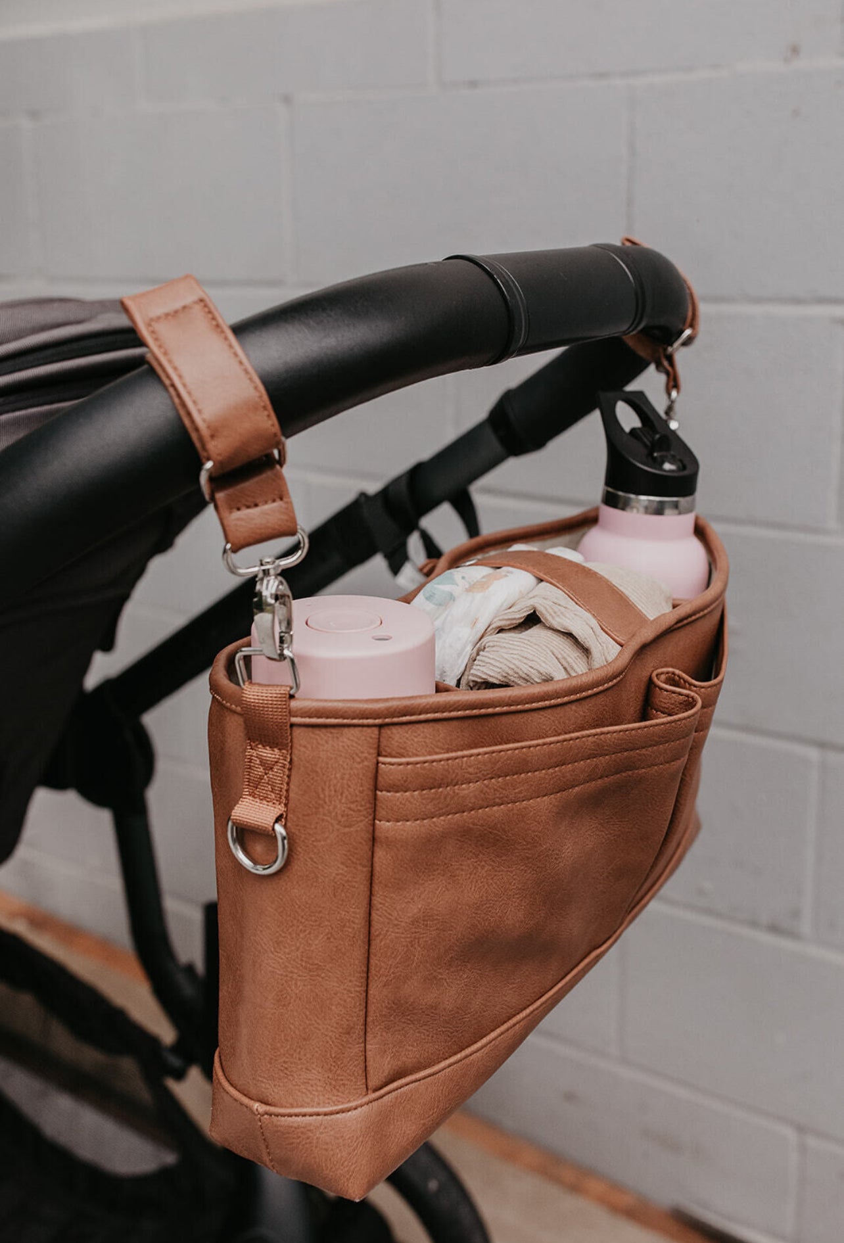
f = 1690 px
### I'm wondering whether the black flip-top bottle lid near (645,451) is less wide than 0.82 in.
No

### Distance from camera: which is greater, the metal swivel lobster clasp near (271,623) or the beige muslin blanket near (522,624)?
The beige muslin blanket is the more distant one.

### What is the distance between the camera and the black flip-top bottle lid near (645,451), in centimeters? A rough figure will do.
Approximately 96 cm.

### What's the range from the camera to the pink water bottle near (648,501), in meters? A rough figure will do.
0.93 m, roughly.

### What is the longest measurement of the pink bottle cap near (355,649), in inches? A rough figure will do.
3 in, roughly.

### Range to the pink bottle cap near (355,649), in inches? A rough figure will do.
Estimated at 29 in.

